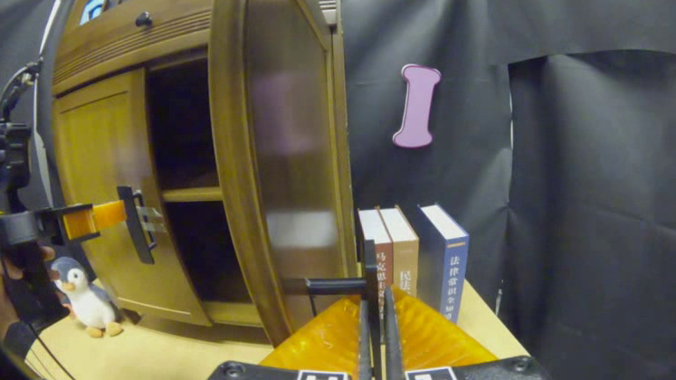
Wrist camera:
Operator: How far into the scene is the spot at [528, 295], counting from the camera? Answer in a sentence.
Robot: The spot at [528, 295] sits 30.6 inches from the camera.
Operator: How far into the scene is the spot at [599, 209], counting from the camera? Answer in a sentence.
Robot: The spot at [599, 209] sits 18.0 inches from the camera.
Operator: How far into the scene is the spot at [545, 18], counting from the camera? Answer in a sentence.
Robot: The spot at [545, 18] sits 19.0 inches from the camera.
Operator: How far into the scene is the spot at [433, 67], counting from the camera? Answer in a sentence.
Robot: The spot at [433, 67] sits 35.1 inches from the camera.
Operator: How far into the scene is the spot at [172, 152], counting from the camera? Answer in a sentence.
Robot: The spot at [172, 152] sits 24.4 inches from the camera.
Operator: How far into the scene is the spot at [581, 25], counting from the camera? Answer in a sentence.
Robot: The spot at [581, 25] sits 14.5 inches from the camera.
